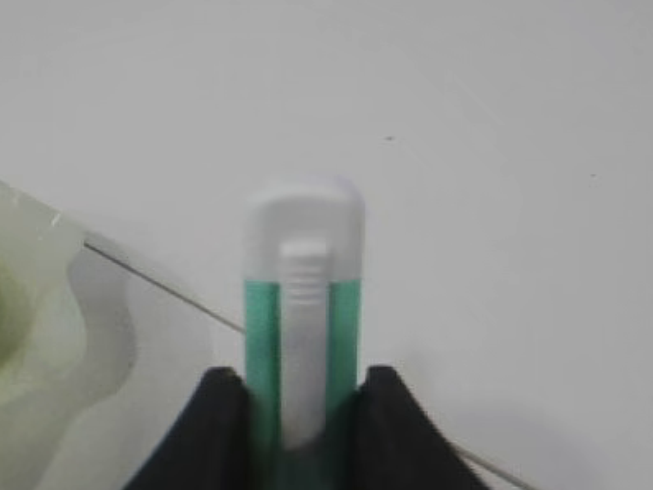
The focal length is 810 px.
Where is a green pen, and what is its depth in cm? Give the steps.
Location: (305, 229)
Edges: (254, 412), (346, 412)
Size in pixels = 346 - 254 = 92 px
True size ≈ 1.2 cm
Depth = focal length × true size / size in pixels = 810 × 1.2 / 92 = 10.6 cm
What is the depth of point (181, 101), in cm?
53.6
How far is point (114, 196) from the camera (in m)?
0.46
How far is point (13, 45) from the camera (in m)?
0.62
